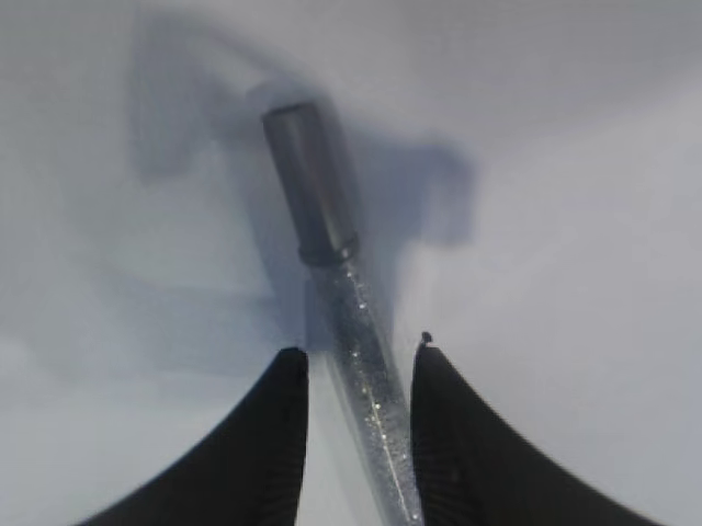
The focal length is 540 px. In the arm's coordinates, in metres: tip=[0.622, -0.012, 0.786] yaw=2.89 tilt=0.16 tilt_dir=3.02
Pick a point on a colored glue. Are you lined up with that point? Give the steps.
Colored glue: pixel (351, 329)
Going straight down, the gripper lands at: (354, 361)
Error right in the image ≈ -0.001 m
Error up in the image ≈ 0.008 m
Image right, in the arm's axes = (cos(yaw), sin(yaw)) = (cos(2.89), sin(2.89)) = (-0.969, 0.249)
Image up, in the arm's axes = (-sin(yaw), cos(yaw)) = (-0.249, -0.969)
Move = error right × image right + error up × image up = -0.001 × (-0.969, 0.249) + 0.008 × (-0.249, -0.969) = (-0.001, -0.008) m
New position = tip + move = (0.622, -0.012) + (-0.001, -0.008) = (0.621, -0.020) m
Distance to move = √((-0.001)² + (-0.008)²) = 0.008 m
Lined up (within 0.02 m)? 0.008 < 0.02, so yes
